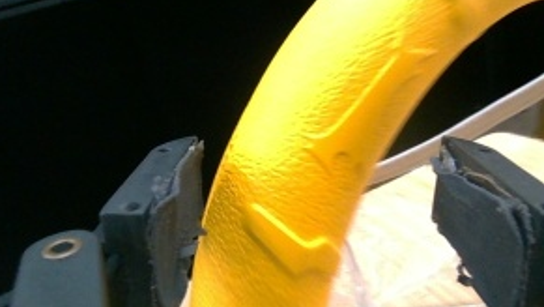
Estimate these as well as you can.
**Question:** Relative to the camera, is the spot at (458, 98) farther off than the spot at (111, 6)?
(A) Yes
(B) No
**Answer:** A

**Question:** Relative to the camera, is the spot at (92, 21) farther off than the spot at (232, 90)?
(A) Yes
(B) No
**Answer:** B

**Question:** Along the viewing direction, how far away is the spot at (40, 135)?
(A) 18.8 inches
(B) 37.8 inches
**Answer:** B

